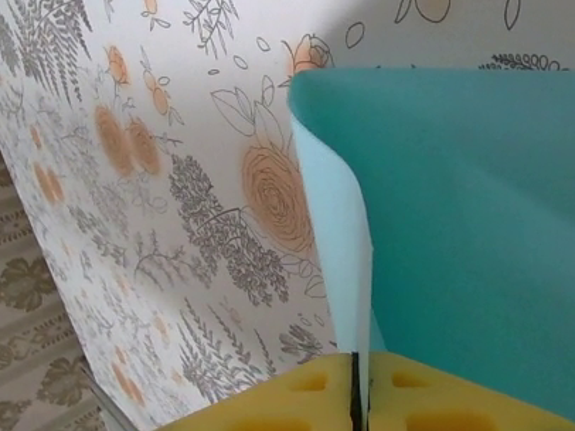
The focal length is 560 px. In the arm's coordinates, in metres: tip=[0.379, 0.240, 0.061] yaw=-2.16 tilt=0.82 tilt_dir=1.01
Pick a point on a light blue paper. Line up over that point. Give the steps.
Light blue paper: pixel (541, 203)
Where the gripper would land: (502, 269)
Error right in the picture ~ 0.006 m
Error up in the picture ~ 0.018 m
Picture right, in the arm's axes = (cos(yaw), sin(yaw)) = (cos(-2.16), sin(-2.16)) = (-0.556, -0.831)
Picture up, in the arm's axes = (-sin(yaw), cos(yaw)) = (0.831, -0.556)
Move = error right * picture right + error up * picture up = 0.006 * (-0.556, -0.831) + 0.018 * (0.831, -0.556) = (0.012, -0.015) m
New position = tip + move = (0.379, 0.240) + (0.012, -0.015) = (0.391, 0.225) m
Distance to move = sqrt(0.012**2 + (-0.015)**2) = 0.019 m
Lined up before moving (within 0.02 m)? 0.019 < 0.02, so yes
